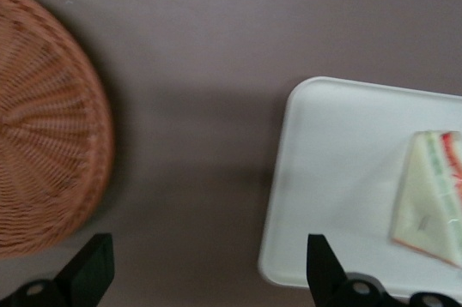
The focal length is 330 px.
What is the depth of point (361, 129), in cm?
38.2
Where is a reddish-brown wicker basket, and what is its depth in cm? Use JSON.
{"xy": [21, 137], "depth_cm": 36.8}
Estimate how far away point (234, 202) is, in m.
0.406
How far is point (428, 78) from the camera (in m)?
0.369
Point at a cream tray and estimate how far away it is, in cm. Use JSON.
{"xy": [330, 163], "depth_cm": 39.2}
